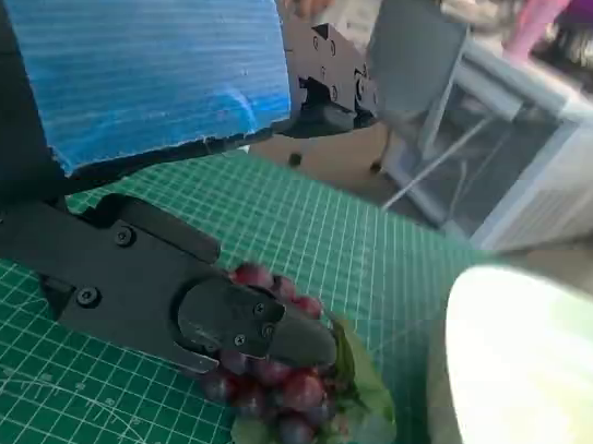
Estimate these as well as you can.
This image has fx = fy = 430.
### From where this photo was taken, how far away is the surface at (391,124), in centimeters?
160.1

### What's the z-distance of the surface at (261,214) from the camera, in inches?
13.7

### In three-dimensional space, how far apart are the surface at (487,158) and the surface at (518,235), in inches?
19.5

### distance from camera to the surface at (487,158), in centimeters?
185.1

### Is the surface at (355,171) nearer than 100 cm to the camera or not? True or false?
False.

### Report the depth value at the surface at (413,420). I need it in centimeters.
25.4

